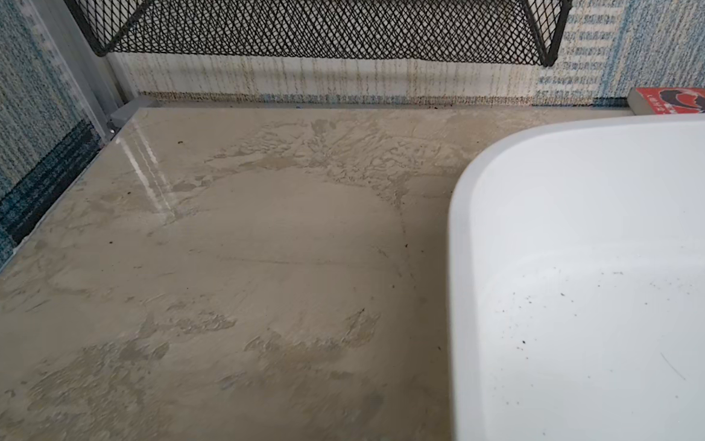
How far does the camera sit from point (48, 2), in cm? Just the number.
39.3
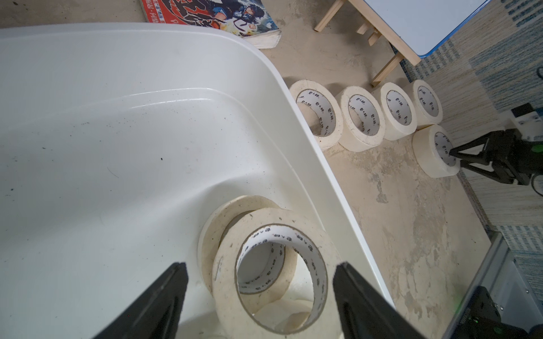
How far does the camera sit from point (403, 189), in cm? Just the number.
39.7
